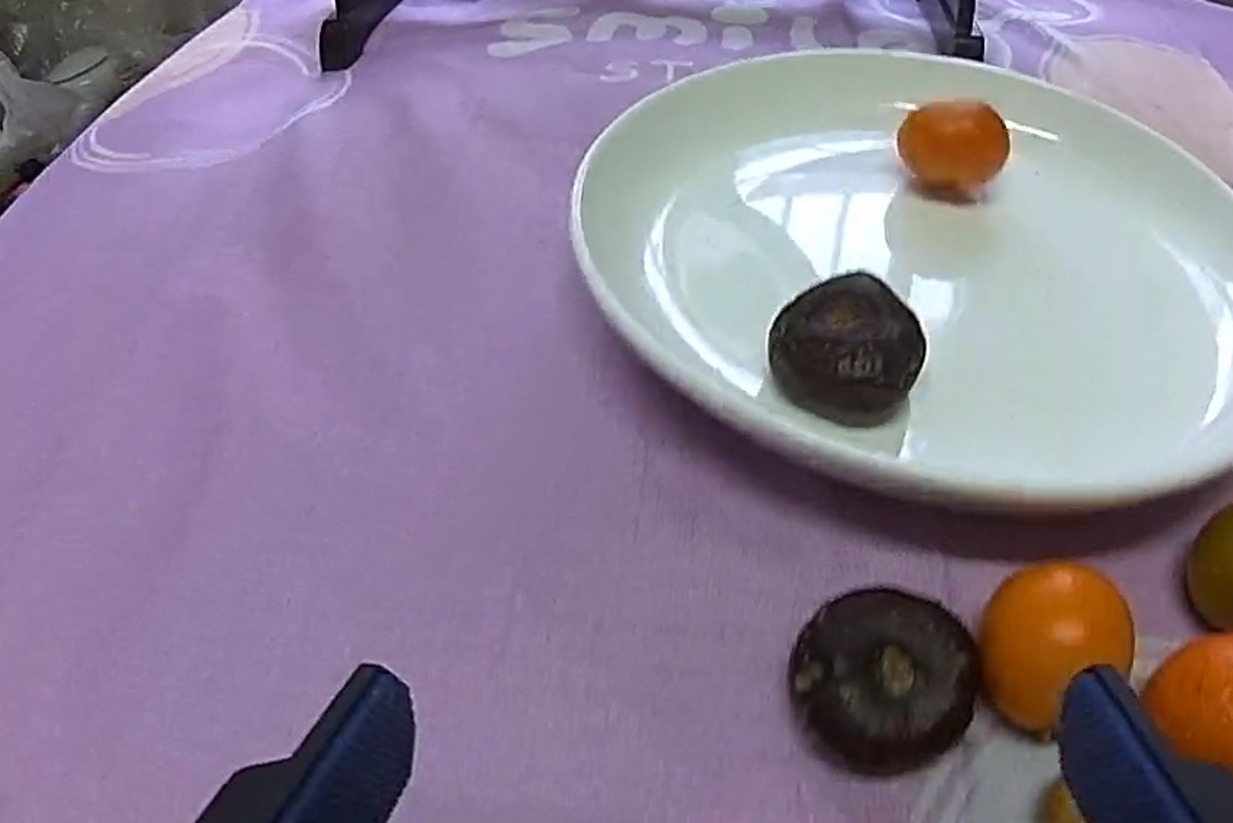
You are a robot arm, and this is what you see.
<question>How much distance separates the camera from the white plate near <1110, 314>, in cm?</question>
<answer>29</answer>
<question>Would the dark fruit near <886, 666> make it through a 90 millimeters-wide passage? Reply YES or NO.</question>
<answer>YES</answer>
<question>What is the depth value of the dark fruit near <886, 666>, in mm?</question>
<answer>187</answer>
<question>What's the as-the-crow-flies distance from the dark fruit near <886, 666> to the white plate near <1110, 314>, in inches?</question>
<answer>7</answer>
